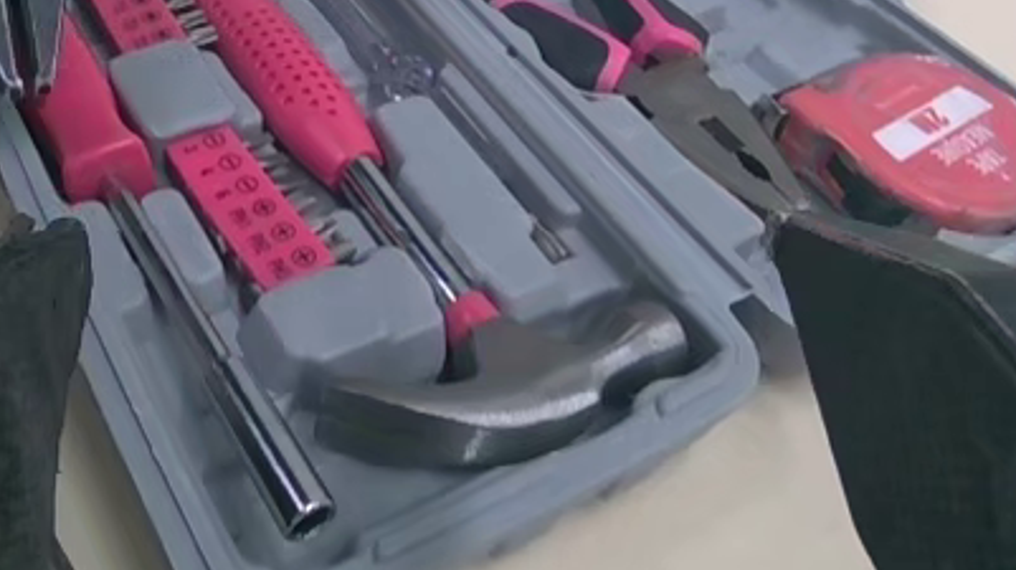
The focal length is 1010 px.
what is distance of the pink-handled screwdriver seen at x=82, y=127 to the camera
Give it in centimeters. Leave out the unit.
21.8

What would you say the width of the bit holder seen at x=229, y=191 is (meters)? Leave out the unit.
0.018

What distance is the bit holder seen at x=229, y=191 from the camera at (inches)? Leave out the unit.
8.6

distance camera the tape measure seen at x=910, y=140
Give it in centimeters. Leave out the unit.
24.0

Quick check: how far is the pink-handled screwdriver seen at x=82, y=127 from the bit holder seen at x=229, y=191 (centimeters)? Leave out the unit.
3.5

